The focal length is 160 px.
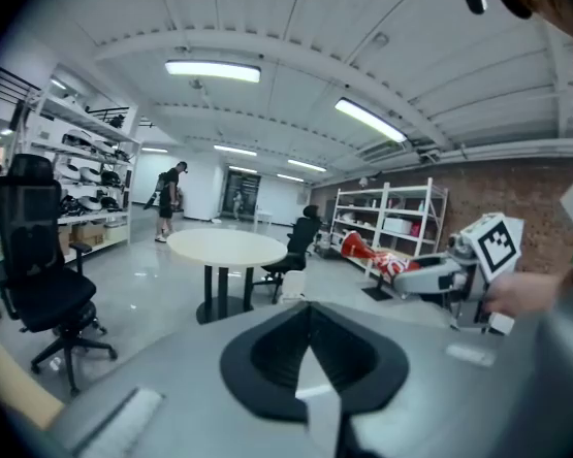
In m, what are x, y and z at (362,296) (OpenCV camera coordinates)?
(1.067, 0.970, 1.925)

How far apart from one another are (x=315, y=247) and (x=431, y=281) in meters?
3.96

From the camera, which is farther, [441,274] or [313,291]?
[313,291]

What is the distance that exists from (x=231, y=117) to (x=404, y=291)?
3.52 meters

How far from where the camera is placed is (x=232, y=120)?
8.537 feet

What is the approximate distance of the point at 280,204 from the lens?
548.4 cm

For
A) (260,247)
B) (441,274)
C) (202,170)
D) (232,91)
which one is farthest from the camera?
(202,170)

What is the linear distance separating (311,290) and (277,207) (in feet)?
12.78

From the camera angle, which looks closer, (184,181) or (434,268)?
(434,268)

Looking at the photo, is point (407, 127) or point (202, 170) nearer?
point (407, 127)

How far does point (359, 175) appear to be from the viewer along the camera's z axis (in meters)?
4.32

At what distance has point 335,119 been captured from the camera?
227.6cm

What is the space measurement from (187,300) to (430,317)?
2902 mm

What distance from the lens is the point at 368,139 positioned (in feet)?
8.62

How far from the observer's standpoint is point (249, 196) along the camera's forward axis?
5.34m

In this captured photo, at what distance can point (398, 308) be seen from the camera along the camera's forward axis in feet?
5.28

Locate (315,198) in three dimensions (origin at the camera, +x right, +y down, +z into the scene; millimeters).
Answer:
(1047, -1122, 5510)

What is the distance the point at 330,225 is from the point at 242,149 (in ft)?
11.19

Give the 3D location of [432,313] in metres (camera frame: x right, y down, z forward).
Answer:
(1.986, 1.191, 1.444)

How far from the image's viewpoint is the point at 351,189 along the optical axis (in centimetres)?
469.3

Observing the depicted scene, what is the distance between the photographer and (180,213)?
486.2cm

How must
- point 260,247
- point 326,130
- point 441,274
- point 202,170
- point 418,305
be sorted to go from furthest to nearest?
point 202,170, point 326,130, point 418,305, point 260,247, point 441,274

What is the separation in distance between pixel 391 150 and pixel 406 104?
45.85 inches
